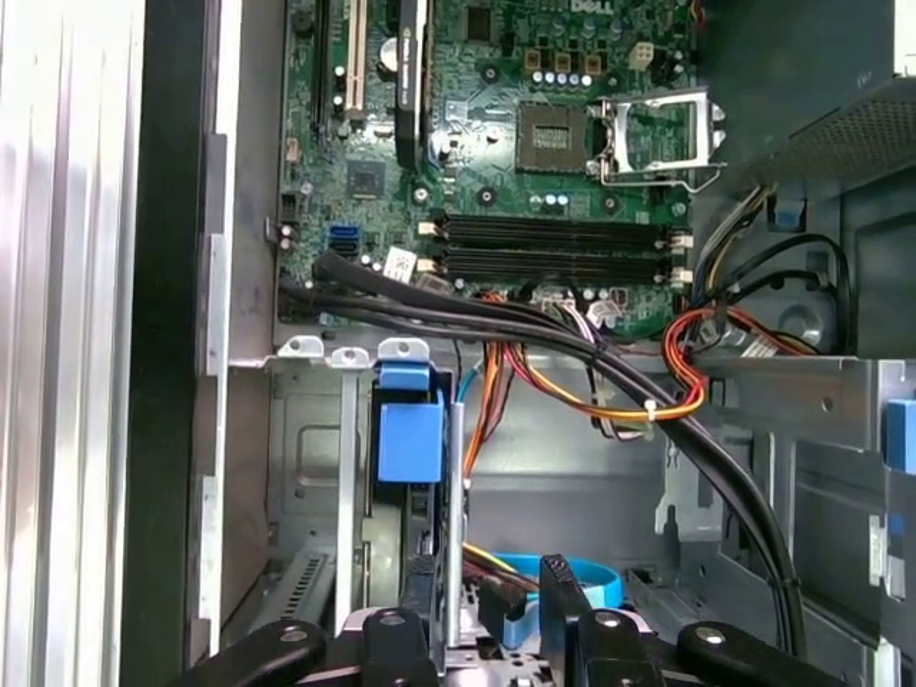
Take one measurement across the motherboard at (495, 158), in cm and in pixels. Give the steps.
True size ≈ 21.8 cm
Endpoints: (283, 147), (651, 167)
Size in the image = sqrt((651 - 283)^2 + (167 - 147)^2) = 369 px
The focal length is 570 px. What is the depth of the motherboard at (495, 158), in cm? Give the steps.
Distance from the camera = focal length * true size / size in the image = 570 * 21.8 / 369 = 33.7 cm
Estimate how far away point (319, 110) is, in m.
0.324
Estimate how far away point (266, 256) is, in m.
0.307
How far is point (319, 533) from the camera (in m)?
0.339
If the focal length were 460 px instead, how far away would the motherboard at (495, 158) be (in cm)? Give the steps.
Distance from the camera = focal length * true size / size in the image = 460 * 21.8 / 369 = 27.2 cm
